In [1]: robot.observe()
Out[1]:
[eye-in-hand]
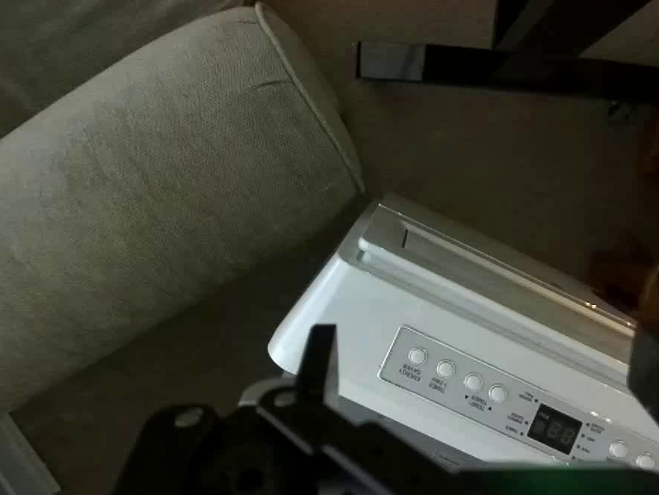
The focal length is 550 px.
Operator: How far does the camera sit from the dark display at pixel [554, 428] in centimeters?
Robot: ~45.5 centimetres.
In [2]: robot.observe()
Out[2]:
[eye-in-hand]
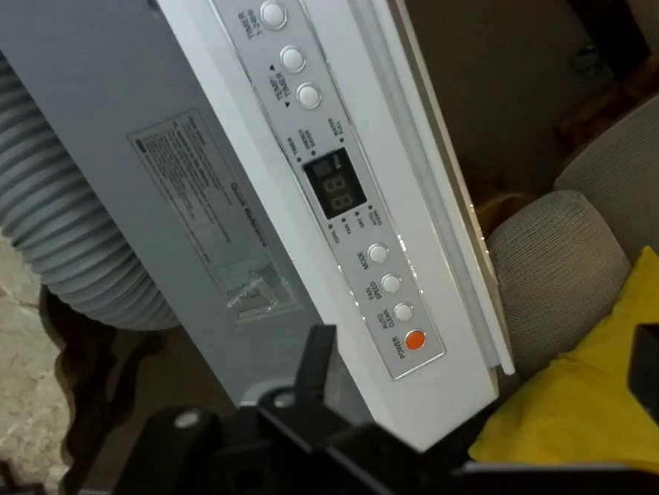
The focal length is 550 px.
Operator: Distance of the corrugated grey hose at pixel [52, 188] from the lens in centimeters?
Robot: ~52.2 centimetres.
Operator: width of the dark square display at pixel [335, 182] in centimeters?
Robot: ~3.0 centimetres.
